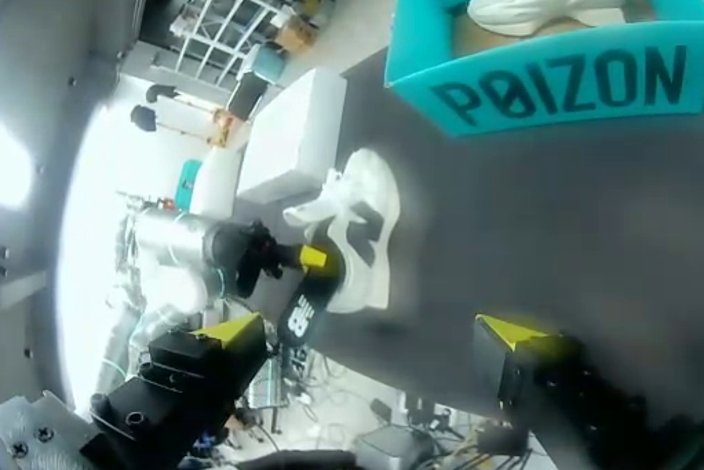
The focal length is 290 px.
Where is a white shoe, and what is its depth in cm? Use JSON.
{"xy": [358, 200], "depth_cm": 46.7}
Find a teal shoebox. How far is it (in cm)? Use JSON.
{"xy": [471, 99], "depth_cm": 32.4}
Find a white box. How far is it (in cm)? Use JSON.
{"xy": [294, 135], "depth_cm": 62.3}
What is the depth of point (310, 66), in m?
2.756
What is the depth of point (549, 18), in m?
0.315
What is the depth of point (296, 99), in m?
0.670
